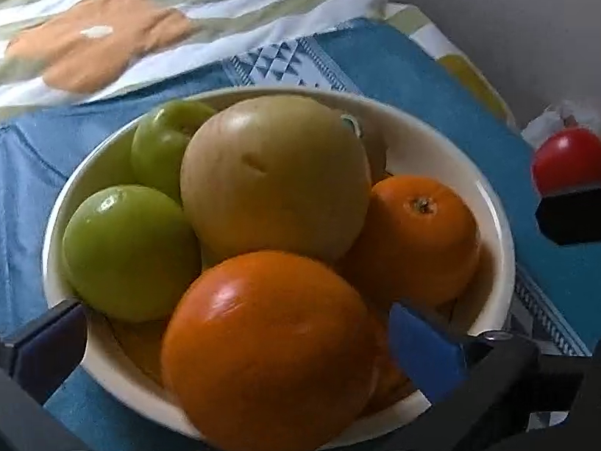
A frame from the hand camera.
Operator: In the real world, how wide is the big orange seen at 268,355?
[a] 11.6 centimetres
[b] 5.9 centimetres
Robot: [b]
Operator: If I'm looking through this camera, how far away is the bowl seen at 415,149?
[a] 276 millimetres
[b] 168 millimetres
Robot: [a]
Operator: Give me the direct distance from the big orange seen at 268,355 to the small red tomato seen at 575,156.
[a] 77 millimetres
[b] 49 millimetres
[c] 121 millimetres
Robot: [c]
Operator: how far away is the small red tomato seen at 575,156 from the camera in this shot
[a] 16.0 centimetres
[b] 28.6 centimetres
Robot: [a]
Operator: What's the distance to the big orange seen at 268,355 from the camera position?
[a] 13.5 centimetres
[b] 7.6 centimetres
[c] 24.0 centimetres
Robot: [a]
